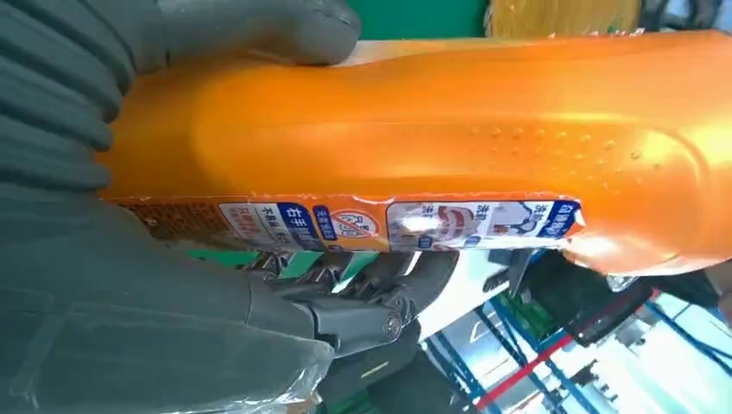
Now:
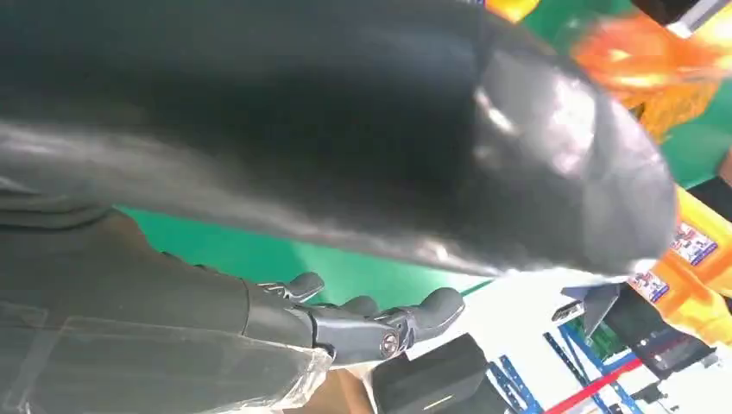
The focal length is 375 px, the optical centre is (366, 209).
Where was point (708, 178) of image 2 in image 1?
hidden
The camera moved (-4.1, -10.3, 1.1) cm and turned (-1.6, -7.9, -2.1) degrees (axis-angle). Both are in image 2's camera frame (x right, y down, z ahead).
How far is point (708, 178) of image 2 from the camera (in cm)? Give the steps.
Match in image 1: hidden, so can't triangulate
Depth ≈ 86.1 cm
